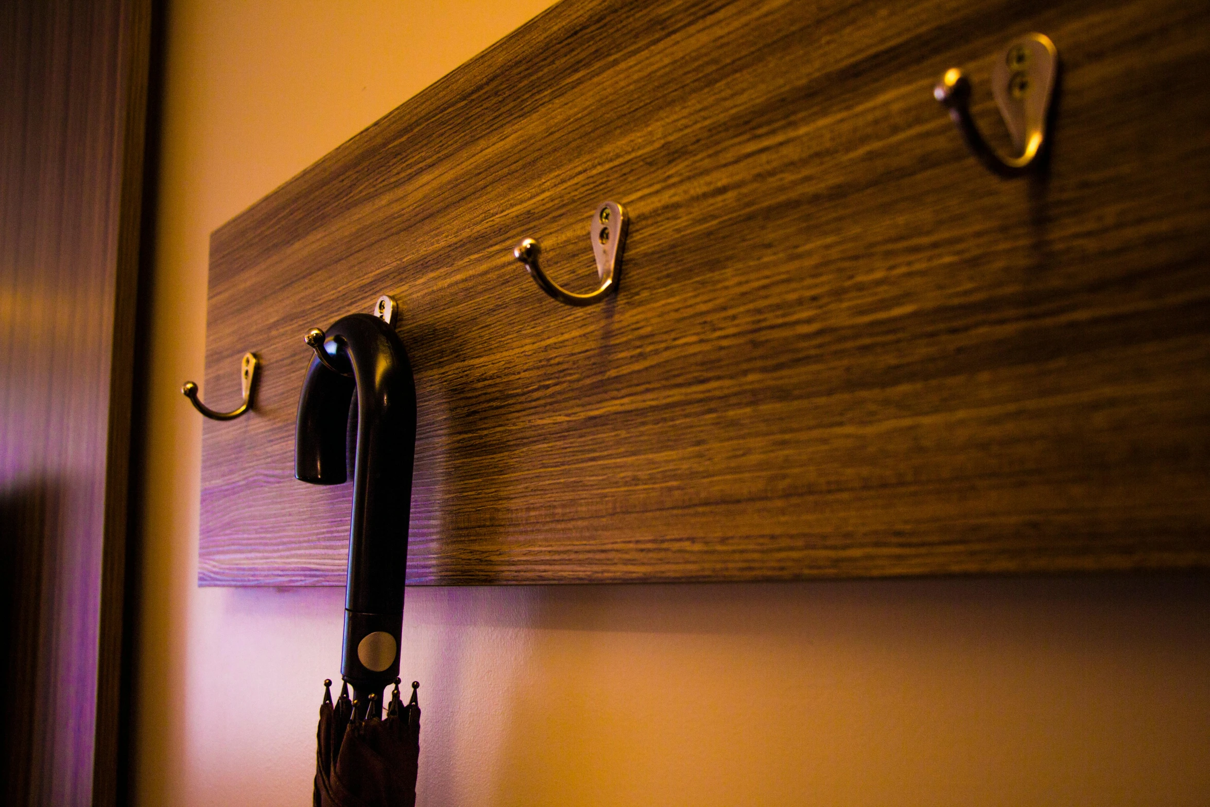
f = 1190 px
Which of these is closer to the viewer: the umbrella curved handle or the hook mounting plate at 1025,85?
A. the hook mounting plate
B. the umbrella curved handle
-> A
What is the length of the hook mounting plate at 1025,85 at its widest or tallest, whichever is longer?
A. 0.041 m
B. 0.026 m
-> A
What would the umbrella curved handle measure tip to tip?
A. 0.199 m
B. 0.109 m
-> A
